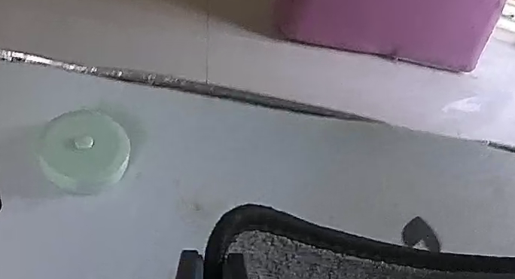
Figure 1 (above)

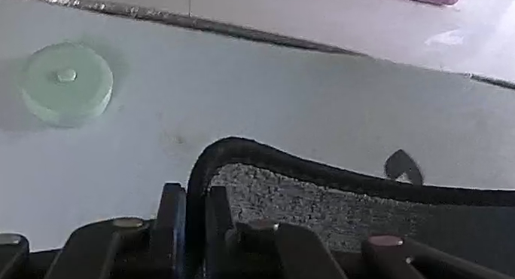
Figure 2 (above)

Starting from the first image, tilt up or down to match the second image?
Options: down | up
down
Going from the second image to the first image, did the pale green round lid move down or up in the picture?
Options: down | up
down
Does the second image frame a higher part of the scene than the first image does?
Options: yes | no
no
